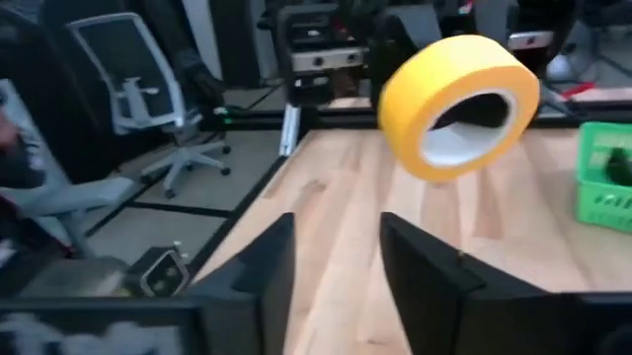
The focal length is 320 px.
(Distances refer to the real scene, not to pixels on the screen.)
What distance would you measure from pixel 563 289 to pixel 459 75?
0.266 meters

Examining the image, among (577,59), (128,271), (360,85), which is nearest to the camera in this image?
(360,85)

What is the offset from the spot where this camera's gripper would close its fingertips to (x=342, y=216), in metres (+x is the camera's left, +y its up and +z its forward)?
(-0.025, -0.035, 0.301)

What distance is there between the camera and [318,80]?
0.626 feet

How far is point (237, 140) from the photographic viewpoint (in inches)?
115.49

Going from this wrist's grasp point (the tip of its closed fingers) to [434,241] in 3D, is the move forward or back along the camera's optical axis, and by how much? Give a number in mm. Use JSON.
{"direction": "back", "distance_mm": 27}

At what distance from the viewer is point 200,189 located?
2249 mm

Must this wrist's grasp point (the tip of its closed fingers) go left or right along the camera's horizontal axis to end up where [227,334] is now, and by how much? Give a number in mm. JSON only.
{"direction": "left", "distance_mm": 22}

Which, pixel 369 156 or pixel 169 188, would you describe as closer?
pixel 369 156

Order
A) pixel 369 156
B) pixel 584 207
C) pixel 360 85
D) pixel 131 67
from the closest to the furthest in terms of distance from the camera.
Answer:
pixel 360 85 → pixel 584 207 → pixel 369 156 → pixel 131 67

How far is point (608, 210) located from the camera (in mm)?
312

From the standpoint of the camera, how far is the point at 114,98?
2.051 meters

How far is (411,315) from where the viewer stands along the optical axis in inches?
3.22

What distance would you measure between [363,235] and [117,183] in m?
0.673

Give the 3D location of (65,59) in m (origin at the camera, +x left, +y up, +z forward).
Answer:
(1.789, 0.827, 2.278)

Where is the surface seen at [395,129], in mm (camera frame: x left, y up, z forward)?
(-34, 19, 134)

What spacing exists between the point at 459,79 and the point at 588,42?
3.412 m

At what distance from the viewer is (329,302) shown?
0.302m

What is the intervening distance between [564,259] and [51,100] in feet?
9.125

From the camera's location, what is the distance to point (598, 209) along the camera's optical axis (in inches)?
12.48

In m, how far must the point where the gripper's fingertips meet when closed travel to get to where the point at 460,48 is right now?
0.083

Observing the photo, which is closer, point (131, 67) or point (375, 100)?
point (375, 100)

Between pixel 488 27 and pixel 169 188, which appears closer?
pixel 488 27

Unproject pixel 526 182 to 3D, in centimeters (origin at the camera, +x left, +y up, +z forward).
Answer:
(-27.5, -1.1, 41.0)

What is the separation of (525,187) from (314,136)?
1.211 ft

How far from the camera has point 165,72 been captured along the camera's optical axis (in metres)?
1.894

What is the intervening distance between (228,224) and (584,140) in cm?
45.6
